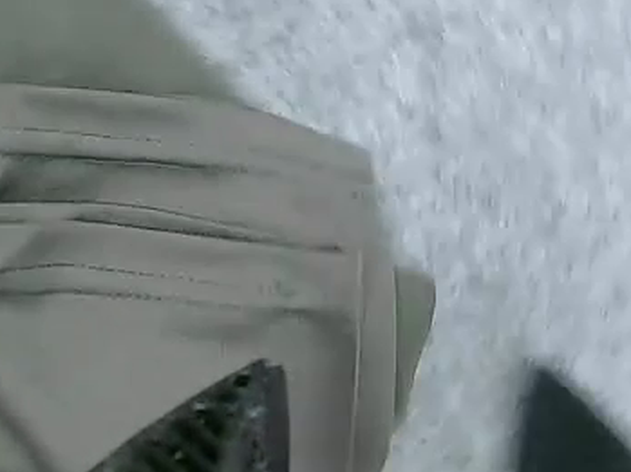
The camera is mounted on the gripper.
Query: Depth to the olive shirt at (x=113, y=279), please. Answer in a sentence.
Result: The estimated depth of the olive shirt at (x=113, y=279) from the camera is 220 millimeters.
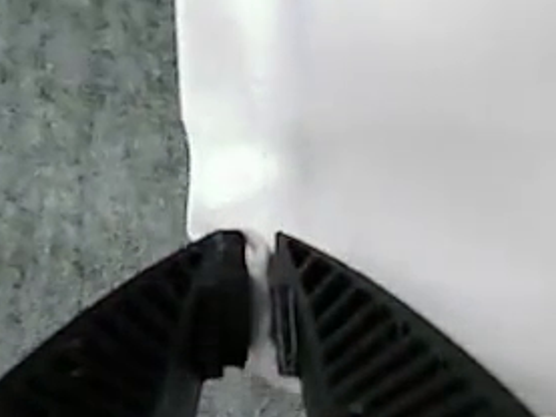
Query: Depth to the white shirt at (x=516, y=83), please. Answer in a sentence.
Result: The estimated depth of the white shirt at (x=516, y=83) from the camera is 144 millimeters.
